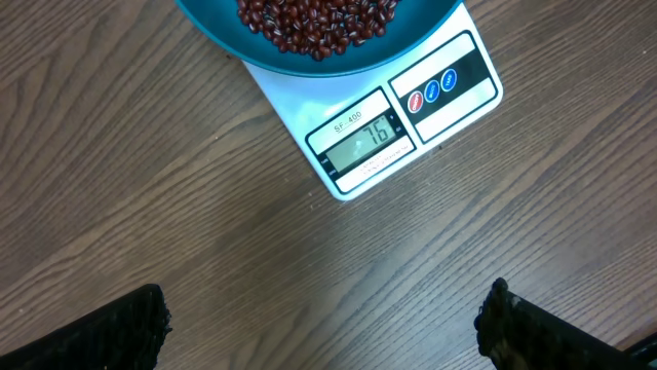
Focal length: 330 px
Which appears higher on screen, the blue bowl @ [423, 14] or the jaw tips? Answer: the blue bowl @ [423, 14]
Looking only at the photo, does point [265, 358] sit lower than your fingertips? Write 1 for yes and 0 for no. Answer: 1
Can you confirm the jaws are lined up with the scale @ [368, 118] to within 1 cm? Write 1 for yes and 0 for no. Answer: 0
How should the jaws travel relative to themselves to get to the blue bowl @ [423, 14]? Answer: right 5.4 cm, up 7.7 cm, forward 14.1 cm
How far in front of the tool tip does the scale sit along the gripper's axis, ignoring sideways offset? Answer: 17.4 cm
